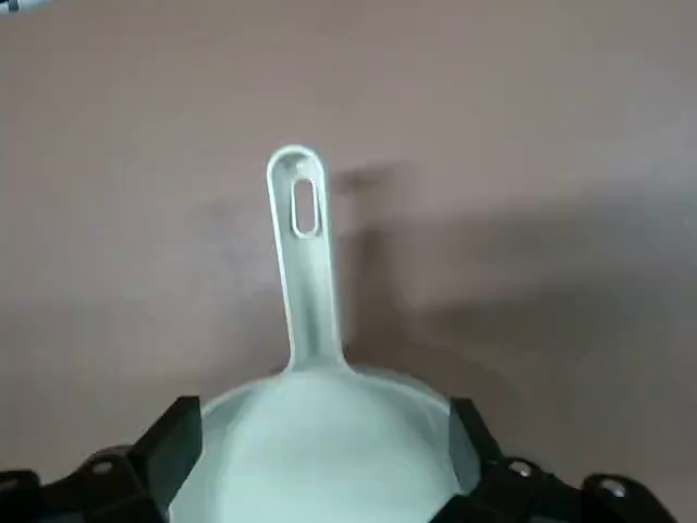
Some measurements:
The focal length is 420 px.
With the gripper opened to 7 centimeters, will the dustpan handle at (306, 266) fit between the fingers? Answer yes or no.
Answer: Yes.
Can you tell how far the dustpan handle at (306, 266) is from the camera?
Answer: Estimated at 24 centimeters.
